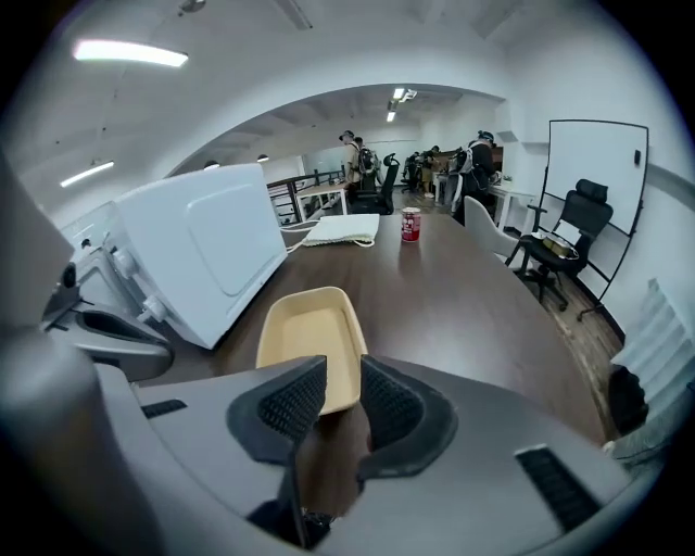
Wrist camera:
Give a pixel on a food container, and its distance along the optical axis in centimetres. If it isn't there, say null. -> (310,342), 21.5 cm
